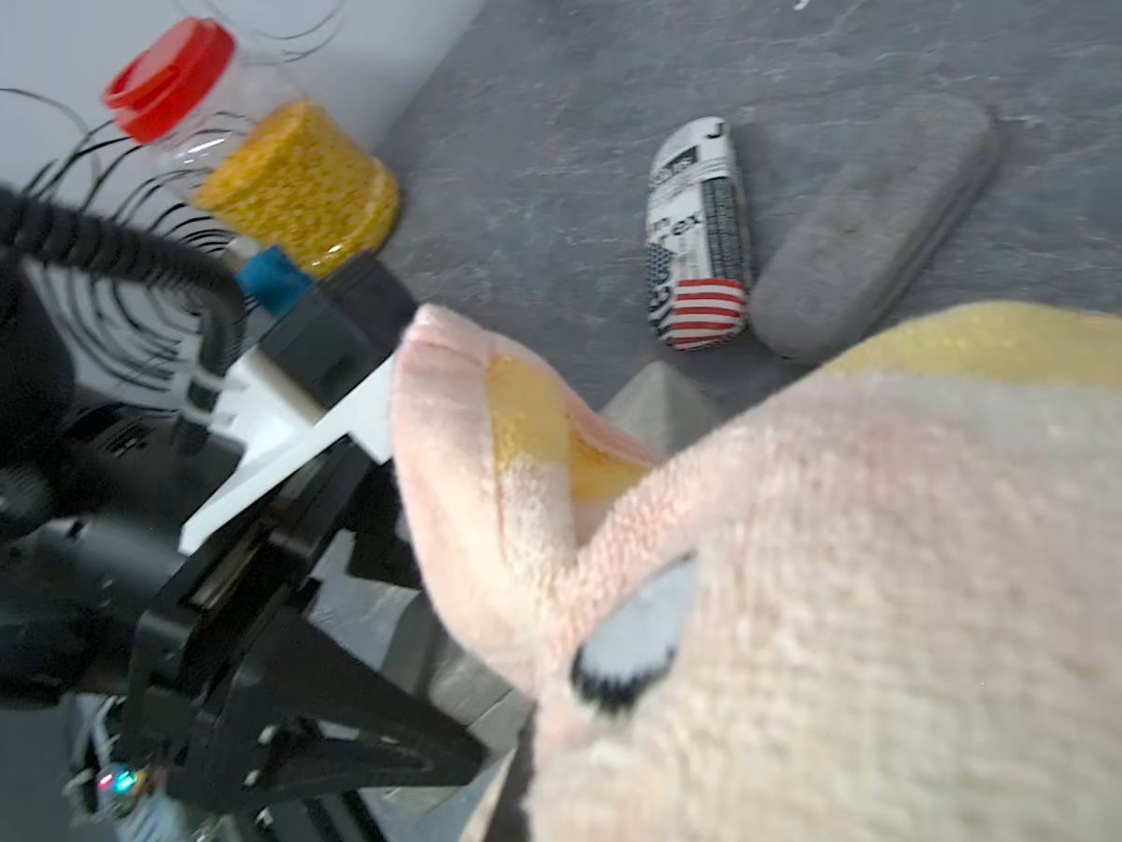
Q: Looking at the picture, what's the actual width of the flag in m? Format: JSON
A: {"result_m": 0.065}
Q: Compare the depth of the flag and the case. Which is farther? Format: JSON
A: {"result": "flag"}
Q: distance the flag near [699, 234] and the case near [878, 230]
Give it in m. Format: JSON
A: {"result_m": 0.099}
